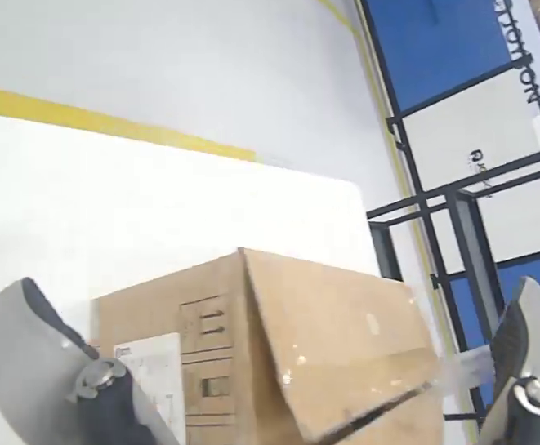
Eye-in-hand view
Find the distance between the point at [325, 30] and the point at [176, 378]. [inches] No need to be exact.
About 115 in
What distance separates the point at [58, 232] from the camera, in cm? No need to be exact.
About 33 cm
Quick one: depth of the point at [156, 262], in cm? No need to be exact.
About 39 cm
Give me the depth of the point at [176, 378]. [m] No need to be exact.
About 0.26 m
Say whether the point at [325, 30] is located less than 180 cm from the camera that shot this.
No
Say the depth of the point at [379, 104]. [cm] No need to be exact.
About 325 cm
